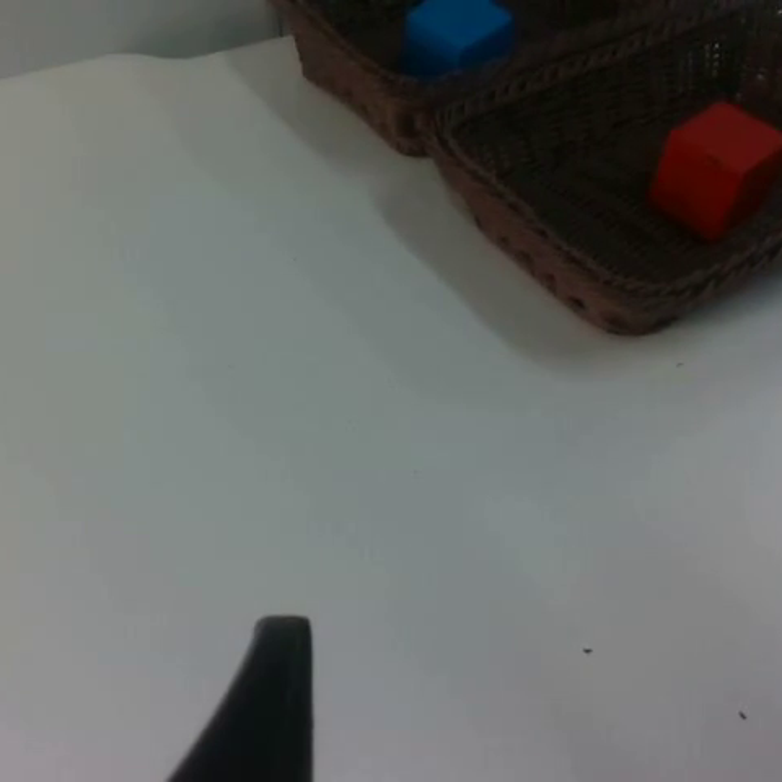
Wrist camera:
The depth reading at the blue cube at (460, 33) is 63.1 centimeters.
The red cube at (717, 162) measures 6.3 centimeters across.
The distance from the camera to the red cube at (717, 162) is 54.6 centimeters.
